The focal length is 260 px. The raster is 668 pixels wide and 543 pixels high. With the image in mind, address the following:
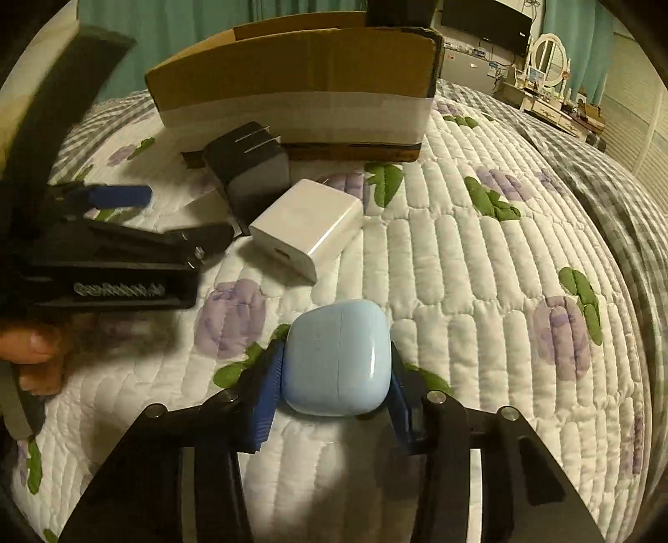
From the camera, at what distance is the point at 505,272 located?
0.12 metres

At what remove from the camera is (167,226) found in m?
0.16

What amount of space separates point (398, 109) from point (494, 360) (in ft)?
0.53

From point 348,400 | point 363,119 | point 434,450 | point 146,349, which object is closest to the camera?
point 434,450

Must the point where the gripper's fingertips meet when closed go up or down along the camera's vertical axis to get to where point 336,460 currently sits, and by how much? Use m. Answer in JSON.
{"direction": "down", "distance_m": 0.036}

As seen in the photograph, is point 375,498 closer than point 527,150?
Yes

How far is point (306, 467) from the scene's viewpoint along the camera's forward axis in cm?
8.3

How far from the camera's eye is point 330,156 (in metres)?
0.19

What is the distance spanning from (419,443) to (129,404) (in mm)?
131

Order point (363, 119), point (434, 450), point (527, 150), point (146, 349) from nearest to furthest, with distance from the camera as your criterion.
point (434, 450)
point (146, 349)
point (363, 119)
point (527, 150)

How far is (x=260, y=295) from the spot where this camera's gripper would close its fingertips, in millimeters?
50

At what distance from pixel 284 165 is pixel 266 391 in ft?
0.38

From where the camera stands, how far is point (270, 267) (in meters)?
0.15

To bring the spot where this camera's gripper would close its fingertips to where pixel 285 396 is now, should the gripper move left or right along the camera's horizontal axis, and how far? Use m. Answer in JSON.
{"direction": "left", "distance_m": 0.021}

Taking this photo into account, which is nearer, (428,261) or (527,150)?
(428,261)

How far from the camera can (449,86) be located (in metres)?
0.33

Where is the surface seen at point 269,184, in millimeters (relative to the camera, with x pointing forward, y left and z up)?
(137, 37, 55)

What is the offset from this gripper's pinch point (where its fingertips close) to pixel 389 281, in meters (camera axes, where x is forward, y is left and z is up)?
(0.005, -0.028, 0.036)

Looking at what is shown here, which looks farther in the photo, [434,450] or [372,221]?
[372,221]

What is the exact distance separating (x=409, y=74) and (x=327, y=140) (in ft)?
0.26

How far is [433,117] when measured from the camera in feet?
0.74

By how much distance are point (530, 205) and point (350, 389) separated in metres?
0.17

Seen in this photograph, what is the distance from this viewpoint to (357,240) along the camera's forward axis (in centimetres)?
15.2

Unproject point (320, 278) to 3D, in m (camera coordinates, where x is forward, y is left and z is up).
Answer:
(0.141, 0.007, 0.001)

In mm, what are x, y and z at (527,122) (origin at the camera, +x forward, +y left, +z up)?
(271, -319, 260)

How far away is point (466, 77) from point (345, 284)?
1901mm

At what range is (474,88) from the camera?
3.904 feet
